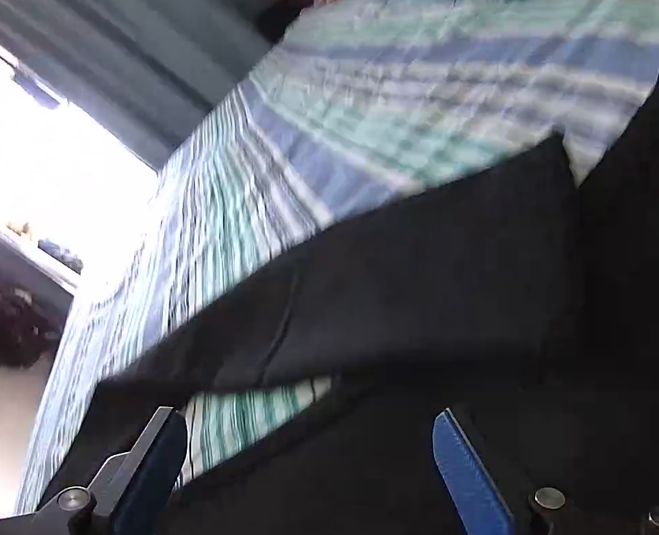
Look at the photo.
Q: Report the depth value at the spot at pixel (x=123, y=170). Round it. Don't use digits.
A: two hundred eighty centimetres
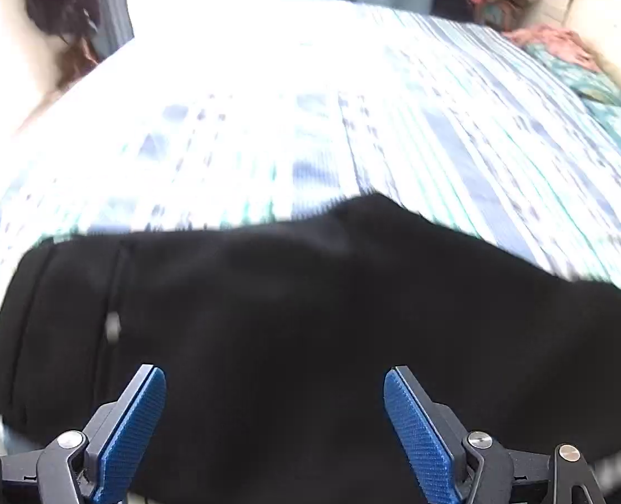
Q: Report the depth value at the spot at pixel (x=265, y=108). Round it. Don't use digits.
A: forty-seven centimetres
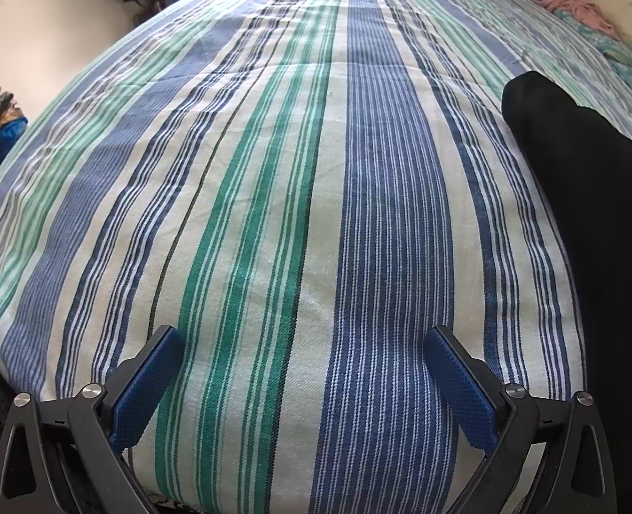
Q: Report the depth value at the spot at pixel (x=212, y=221). Round it. Don't use digits.
A: thirteen centimetres
